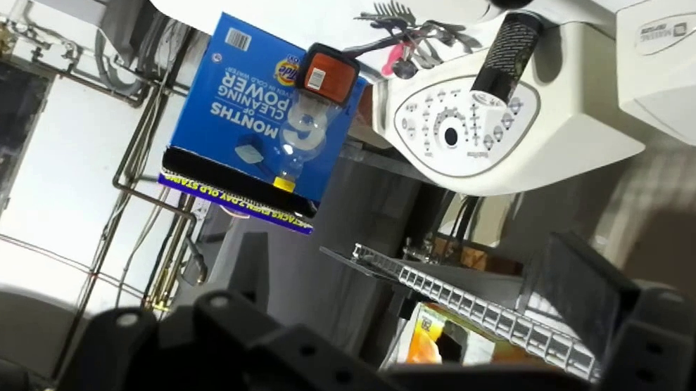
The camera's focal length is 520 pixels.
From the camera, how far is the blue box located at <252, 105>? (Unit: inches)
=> roughly 36 in
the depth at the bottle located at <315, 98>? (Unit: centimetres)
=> roughly 91 cm
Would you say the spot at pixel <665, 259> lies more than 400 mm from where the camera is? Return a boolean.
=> true
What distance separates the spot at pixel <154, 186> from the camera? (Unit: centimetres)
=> roughly 233 cm
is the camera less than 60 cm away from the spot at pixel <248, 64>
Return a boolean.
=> false
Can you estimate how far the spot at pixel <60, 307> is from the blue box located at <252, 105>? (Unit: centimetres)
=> roughly 186 cm
